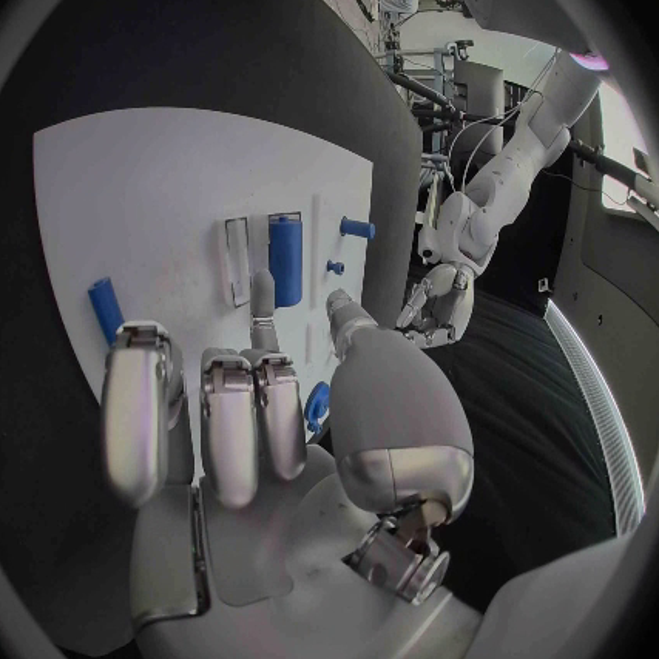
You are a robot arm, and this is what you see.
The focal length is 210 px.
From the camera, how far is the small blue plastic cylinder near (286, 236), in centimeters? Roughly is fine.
Maybe 15 centimeters.
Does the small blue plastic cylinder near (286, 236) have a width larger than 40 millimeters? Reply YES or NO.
NO
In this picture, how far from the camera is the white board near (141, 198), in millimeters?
The depth is 90 millimeters.
